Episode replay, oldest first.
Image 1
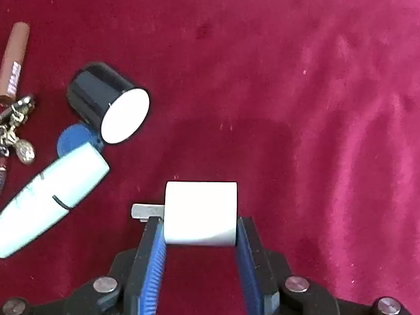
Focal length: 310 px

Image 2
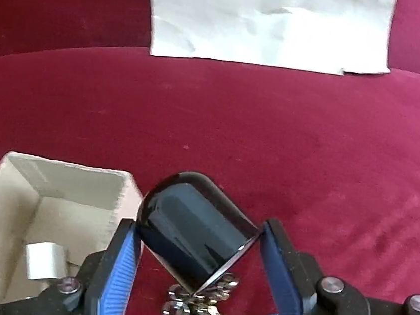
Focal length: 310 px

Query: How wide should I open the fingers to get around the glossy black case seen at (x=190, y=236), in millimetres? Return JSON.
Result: {"result_mm": 38}
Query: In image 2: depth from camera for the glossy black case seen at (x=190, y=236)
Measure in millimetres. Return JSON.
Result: {"result_mm": 100}
